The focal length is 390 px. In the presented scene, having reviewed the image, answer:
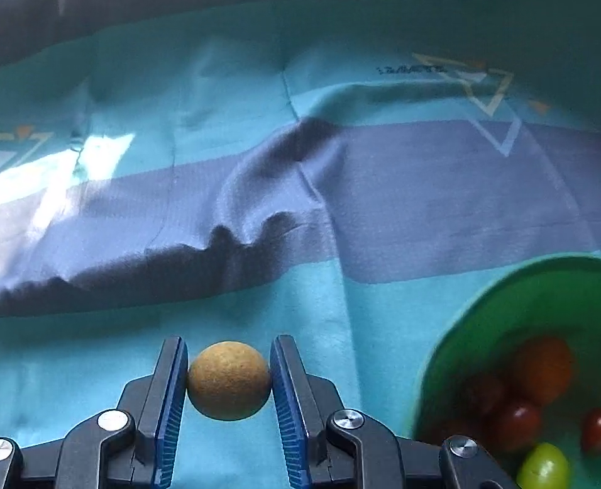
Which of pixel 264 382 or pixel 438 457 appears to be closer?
pixel 438 457

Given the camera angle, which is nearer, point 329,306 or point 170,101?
point 329,306

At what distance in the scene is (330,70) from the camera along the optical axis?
414 mm

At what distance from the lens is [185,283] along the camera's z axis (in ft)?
0.792

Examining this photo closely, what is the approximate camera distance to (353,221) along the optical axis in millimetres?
279

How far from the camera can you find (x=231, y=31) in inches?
16.72

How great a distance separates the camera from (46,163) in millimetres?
361

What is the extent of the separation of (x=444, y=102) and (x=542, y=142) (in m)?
0.113

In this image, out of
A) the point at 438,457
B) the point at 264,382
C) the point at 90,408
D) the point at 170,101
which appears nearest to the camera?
the point at 438,457

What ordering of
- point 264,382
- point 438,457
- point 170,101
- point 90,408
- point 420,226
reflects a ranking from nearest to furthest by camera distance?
point 438,457
point 264,382
point 90,408
point 420,226
point 170,101

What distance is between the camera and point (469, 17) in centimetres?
42.7

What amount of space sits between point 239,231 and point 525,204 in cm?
23.3

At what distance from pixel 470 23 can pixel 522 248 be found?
1.144 ft

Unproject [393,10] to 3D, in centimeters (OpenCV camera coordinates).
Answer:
(13.7, -30.6, 44.0)

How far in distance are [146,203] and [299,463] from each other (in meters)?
0.282

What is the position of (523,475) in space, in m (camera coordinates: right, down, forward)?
(0.118, 0.112, 0.146)

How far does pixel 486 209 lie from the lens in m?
0.282

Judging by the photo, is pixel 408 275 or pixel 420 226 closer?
pixel 408 275

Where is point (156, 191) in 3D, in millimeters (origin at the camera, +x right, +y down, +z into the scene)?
(-124, -47, 318)

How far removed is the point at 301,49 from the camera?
0.435 metres

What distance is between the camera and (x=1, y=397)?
203 millimetres

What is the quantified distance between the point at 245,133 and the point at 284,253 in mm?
168

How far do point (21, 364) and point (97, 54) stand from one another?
390 mm
